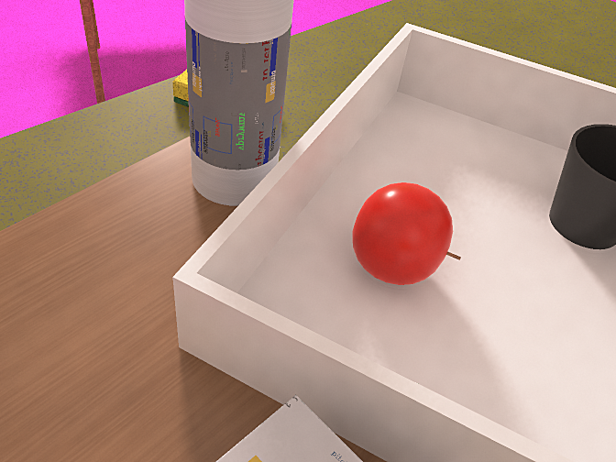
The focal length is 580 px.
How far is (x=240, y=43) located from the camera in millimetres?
387

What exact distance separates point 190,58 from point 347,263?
0.20 m

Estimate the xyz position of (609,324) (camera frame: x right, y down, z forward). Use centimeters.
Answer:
(22.5, 7.0, 44.5)

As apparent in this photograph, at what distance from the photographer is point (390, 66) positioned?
0.57 metres

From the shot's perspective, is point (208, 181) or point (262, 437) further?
point (208, 181)

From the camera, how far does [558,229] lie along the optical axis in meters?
0.51

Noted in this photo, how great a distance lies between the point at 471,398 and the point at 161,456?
0.20 m

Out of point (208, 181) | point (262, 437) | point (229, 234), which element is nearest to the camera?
point (262, 437)

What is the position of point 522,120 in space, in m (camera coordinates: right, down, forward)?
(0.217, -0.112, 0.600)

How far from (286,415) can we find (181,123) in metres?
0.36

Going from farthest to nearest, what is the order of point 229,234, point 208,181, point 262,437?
point 208,181 > point 229,234 > point 262,437

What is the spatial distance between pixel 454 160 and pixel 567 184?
0.375ft

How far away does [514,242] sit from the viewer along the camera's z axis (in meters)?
0.50

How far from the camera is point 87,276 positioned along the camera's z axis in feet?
1.39

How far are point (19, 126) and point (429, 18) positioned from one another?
149.0 cm

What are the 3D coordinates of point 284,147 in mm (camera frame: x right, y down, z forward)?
(-23, -81, 559)

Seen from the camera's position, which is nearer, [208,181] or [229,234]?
[229,234]

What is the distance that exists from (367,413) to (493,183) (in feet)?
0.97

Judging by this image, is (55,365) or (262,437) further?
(55,365)

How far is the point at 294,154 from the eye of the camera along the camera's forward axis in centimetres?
43.1

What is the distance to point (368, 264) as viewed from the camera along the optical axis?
41.7 cm

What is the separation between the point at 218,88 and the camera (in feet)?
1.35

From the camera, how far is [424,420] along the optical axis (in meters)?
0.31
